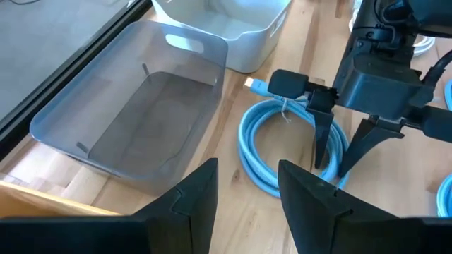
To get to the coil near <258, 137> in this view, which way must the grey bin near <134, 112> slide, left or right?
Right
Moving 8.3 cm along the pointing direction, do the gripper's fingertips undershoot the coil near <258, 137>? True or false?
True
